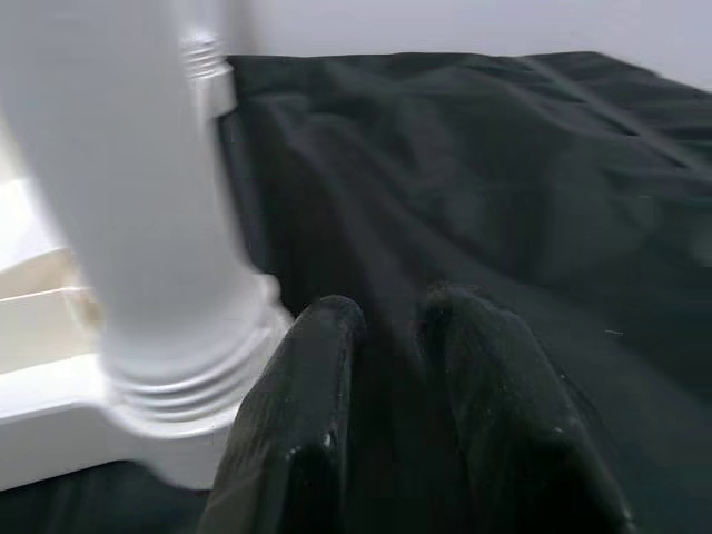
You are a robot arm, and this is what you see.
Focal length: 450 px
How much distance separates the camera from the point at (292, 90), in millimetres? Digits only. 434
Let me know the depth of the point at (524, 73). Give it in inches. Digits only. 18.1
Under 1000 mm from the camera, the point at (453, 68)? Yes.
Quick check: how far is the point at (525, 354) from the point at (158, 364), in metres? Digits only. 0.083
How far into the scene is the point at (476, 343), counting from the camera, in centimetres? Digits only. 7.2
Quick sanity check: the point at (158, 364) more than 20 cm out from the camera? No.
